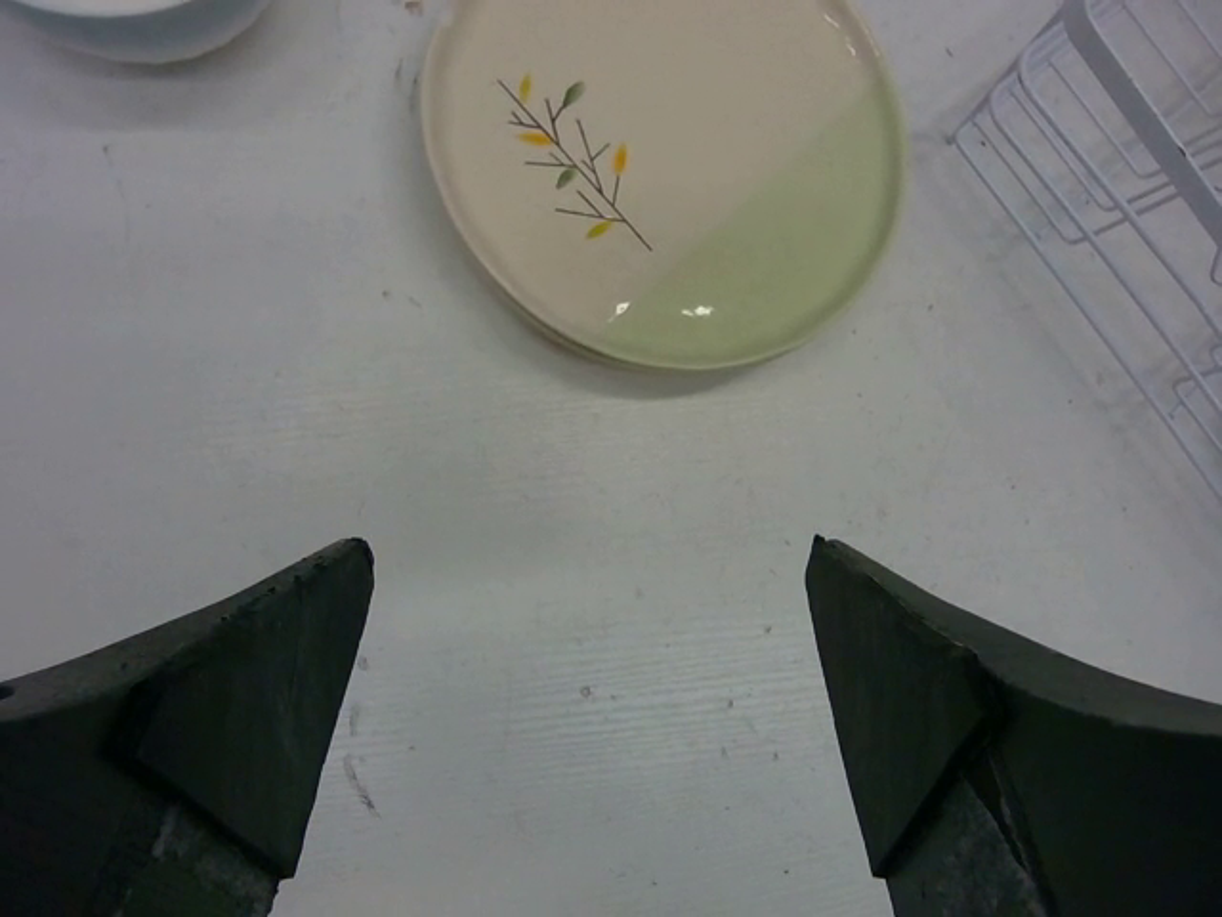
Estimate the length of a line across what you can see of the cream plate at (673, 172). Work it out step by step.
Physical size: about 20.1 cm
Edge pixels: (440, 184), (902, 184)
Size in the image = 902 - 440 = 462 px
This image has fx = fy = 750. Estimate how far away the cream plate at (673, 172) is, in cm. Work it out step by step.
Depth = focal length * physical size / size in the image = 750 * 20.1 / 462 = 32.6 cm
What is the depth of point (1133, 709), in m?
0.064
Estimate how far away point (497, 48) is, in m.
0.302
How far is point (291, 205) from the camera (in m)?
0.311
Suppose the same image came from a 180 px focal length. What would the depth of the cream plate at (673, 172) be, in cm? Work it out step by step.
Depth = focal length * physical size / size in the image = 180 * 20.1 / 462 = 7.8 cm
